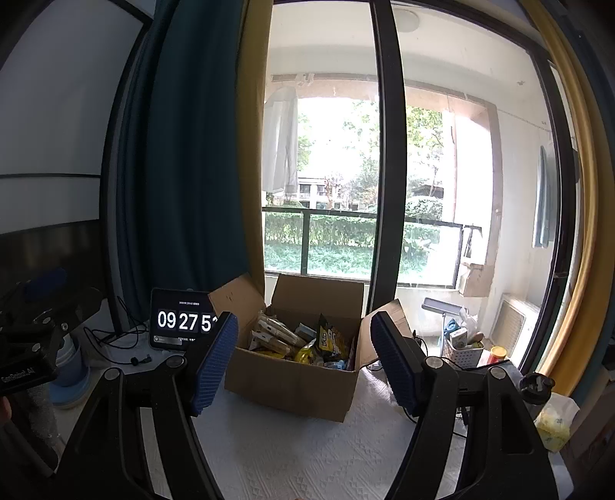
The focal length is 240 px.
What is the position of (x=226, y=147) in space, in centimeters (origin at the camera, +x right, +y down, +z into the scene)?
(-20.8, -27.8, 55.6)

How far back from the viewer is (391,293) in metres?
0.64

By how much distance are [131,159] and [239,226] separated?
41.6cm

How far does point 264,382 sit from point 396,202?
1.797ft

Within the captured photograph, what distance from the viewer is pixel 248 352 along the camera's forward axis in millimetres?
427

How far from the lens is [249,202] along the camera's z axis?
1.891ft

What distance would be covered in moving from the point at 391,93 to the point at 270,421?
2.902 ft

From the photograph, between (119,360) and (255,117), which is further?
(255,117)

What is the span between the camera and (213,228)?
625 mm

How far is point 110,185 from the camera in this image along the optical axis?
19.79 inches

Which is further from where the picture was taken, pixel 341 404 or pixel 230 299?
pixel 230 299

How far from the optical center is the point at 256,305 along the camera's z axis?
0.61 metres

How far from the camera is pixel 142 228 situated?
596mm

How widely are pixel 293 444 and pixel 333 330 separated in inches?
12.44

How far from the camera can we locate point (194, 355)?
3.10 inches

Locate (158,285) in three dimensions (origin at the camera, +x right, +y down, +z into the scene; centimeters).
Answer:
(-45.5, 10.5, 63.0)

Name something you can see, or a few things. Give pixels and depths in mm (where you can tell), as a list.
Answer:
- yellow pack (554, 423)
- open cardboard box (292, 381): 407 mm
- tablet clock (181, 325): 566 mm
